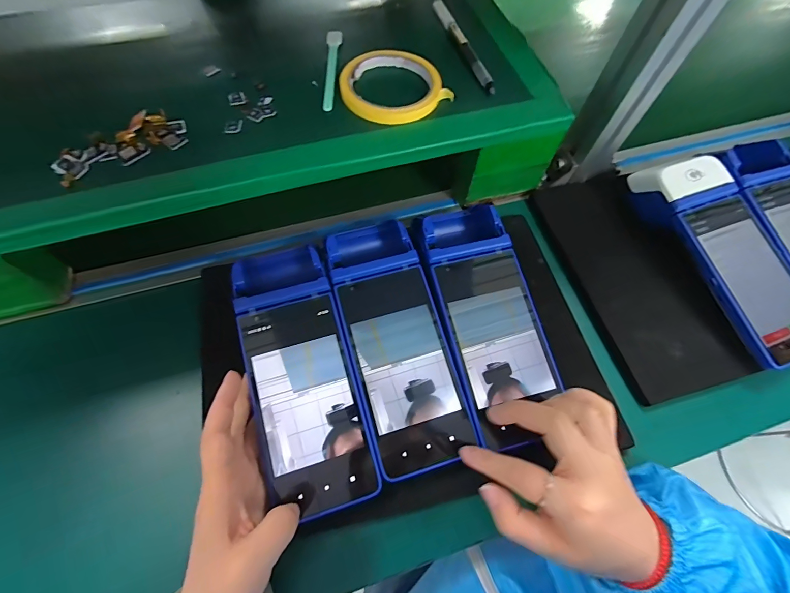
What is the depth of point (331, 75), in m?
0.347
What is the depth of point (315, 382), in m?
0.280
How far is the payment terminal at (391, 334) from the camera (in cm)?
31.3
